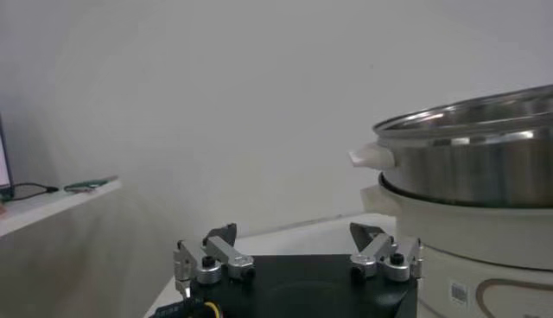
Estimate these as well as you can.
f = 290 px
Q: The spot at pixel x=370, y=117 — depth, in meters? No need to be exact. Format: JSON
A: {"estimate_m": 0.63}
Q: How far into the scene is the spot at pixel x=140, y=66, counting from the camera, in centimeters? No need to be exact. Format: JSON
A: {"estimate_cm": 65}
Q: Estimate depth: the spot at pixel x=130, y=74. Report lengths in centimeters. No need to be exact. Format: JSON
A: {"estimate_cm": 66}
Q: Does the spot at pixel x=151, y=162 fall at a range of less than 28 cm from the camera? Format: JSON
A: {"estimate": false}
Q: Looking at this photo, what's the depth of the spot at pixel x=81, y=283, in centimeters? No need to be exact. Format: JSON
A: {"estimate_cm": 75}
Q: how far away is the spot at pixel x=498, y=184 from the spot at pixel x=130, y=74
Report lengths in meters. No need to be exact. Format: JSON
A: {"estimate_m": 0.71}
